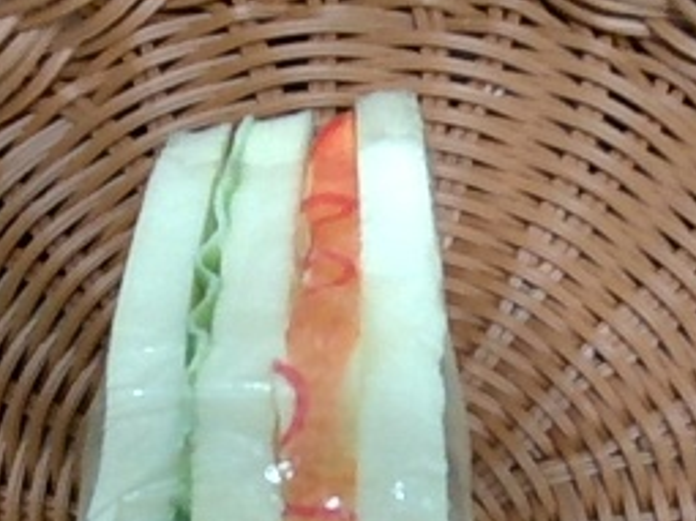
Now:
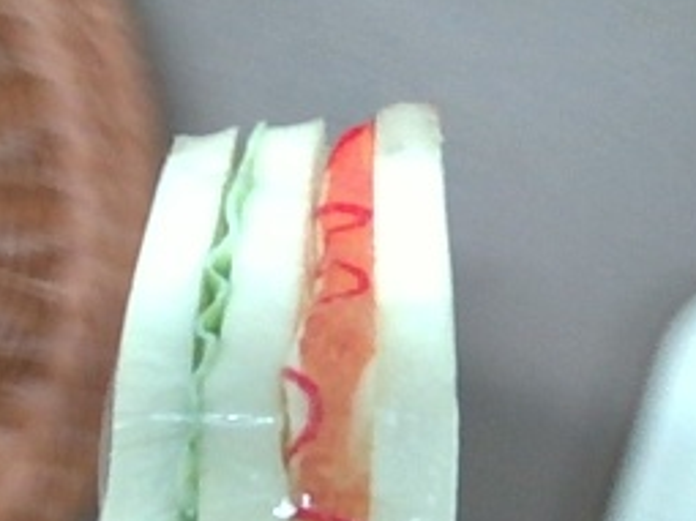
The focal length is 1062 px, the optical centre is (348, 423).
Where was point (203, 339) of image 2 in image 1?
moved
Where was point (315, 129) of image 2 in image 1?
moved
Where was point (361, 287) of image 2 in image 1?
moved
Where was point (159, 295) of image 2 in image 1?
moved
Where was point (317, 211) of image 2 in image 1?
moved
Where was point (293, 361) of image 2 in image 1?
moved
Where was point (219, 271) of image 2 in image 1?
moved
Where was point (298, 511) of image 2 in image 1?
moved
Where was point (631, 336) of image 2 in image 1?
out of view
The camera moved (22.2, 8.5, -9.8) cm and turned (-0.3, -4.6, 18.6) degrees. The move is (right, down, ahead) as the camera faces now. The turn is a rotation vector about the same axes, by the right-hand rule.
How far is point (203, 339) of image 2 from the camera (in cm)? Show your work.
Match in image 1: it moved, so can't triangulate
Estimated depth ≈ 14.9 cm
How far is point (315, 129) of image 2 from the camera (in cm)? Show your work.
Match in image 1: it moved, so can't triangulate
Estimated depth ≈ 17.6 cm
